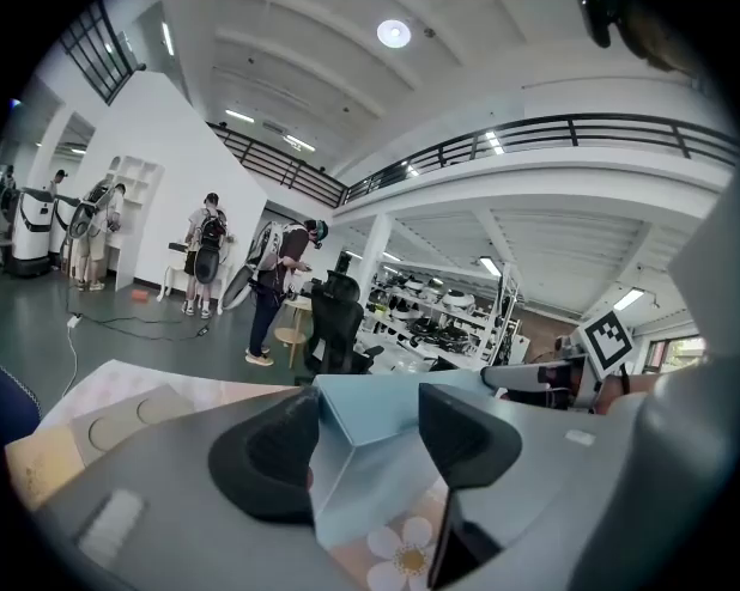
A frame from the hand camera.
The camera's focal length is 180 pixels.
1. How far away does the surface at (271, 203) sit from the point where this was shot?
409.3 centimetres
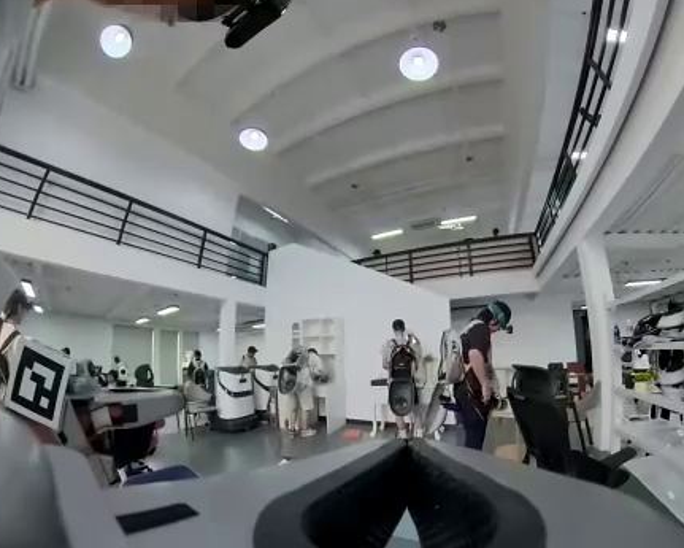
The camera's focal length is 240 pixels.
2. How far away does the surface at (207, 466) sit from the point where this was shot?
218.1 centimetres
